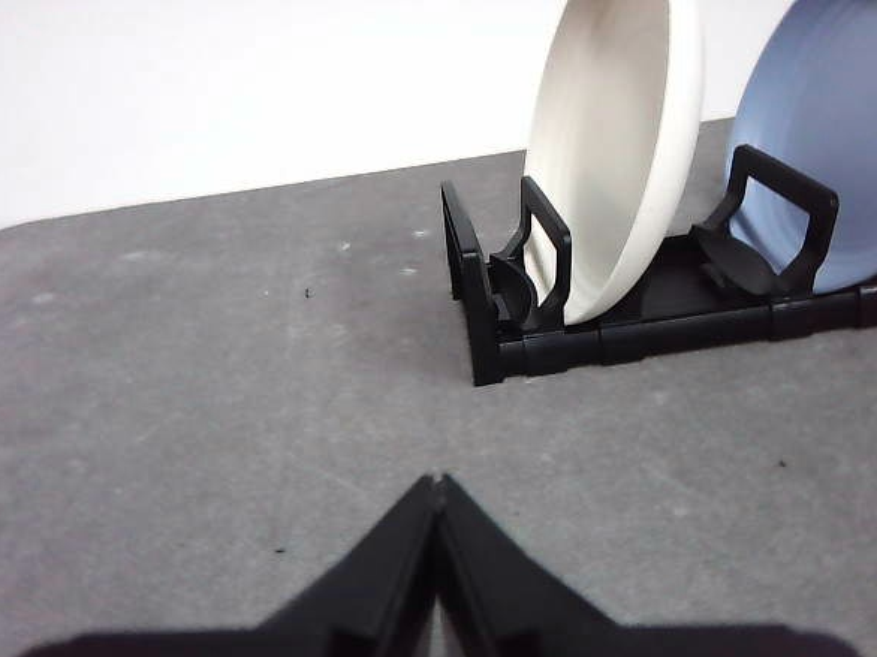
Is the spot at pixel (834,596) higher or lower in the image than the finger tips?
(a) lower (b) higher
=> a
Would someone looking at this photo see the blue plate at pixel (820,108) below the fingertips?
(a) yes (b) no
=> b
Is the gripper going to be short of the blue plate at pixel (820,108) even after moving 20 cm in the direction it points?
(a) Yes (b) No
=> a
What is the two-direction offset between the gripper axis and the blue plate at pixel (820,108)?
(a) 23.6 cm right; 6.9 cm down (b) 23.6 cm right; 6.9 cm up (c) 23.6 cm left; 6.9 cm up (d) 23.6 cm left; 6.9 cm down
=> b
